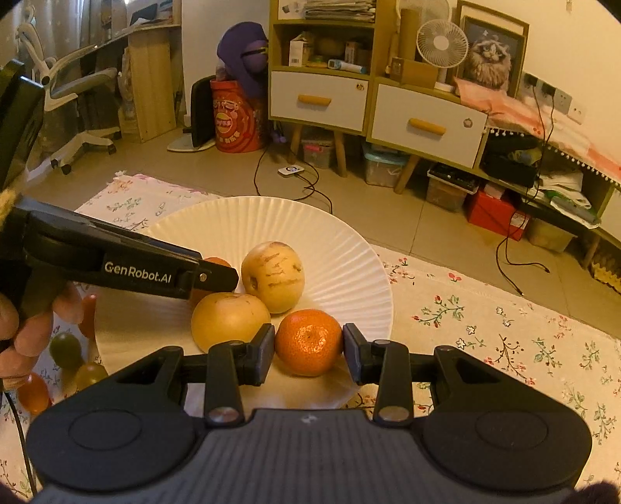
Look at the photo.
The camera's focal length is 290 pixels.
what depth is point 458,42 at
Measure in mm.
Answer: 632 millimeters
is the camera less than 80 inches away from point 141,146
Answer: yes
